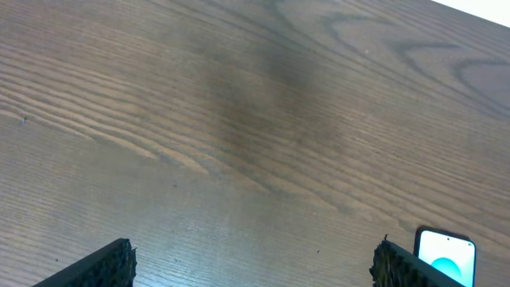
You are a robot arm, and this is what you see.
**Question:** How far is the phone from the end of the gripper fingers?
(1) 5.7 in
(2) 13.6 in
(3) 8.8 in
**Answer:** 2

